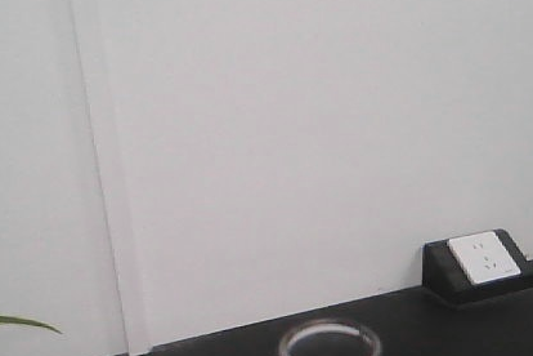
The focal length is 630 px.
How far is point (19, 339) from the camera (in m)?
0.761
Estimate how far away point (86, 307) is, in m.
0.784
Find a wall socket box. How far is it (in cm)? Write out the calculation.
Position in the image: (480, 266)
Edge pixels: (423, 279), (523, 257)
Apparent size = √((523 − 423)² + (279 − 257)²) = 102 px
True size ≈ 15.8 cm
Distance = focal length × true size / apparent size = 630 × 15.8 / 102 = 97.6 cm
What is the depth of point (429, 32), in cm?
86.5
